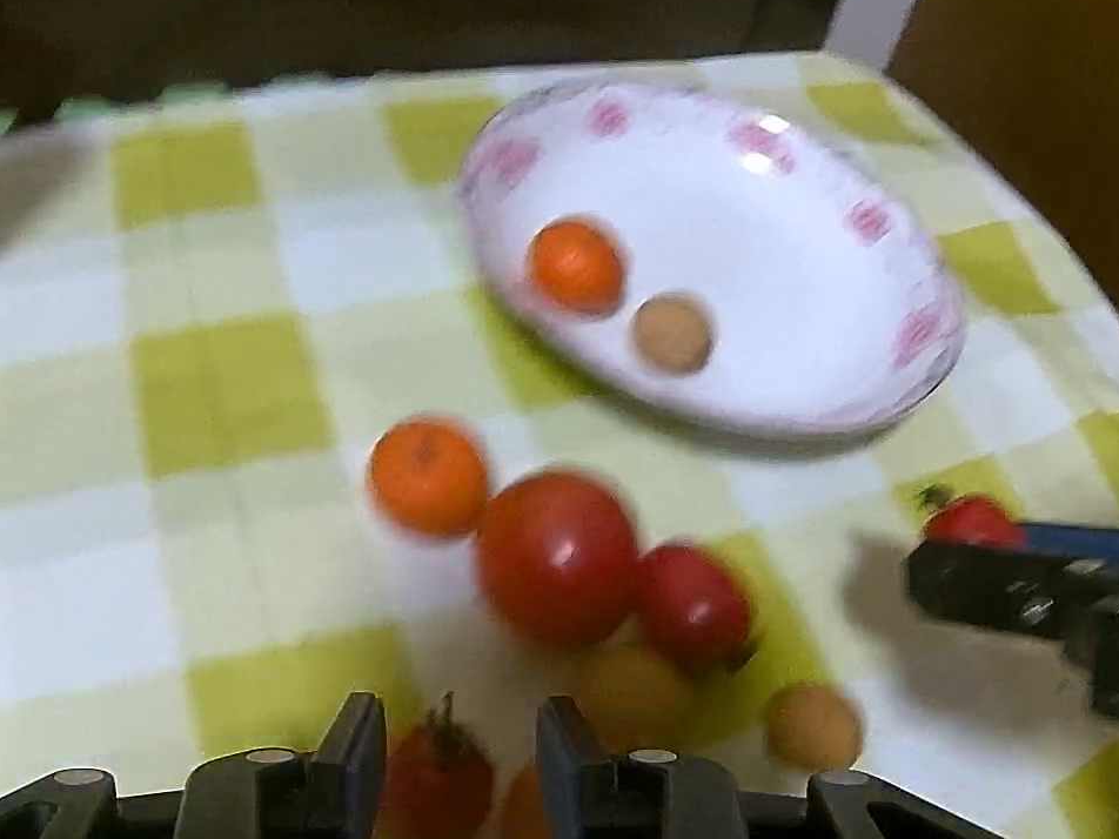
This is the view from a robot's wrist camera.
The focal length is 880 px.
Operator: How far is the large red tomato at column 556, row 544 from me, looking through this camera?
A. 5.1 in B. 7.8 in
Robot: B
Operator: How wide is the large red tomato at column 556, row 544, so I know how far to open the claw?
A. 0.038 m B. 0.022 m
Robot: A
